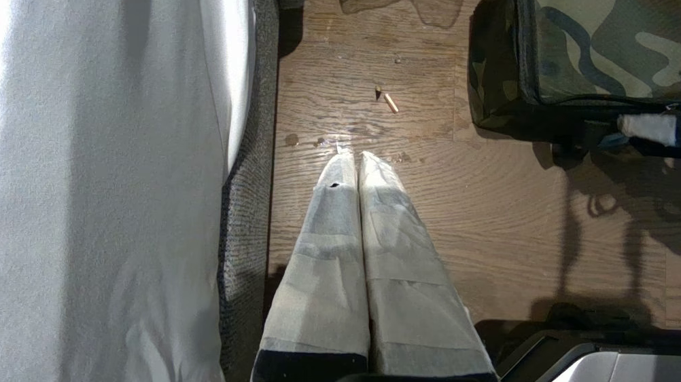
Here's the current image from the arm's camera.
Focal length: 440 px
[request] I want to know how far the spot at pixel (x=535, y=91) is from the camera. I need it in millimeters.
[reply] 510 millimeters
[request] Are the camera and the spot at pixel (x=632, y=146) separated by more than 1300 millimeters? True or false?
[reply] False
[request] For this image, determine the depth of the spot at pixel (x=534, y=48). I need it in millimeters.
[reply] 507 millimeters
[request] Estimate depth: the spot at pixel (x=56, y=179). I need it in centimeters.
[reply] 10.7 centimeters
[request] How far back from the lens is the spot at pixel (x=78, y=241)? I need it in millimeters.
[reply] 116 millimeters
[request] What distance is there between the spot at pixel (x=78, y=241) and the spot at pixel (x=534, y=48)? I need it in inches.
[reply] 20.4 inches
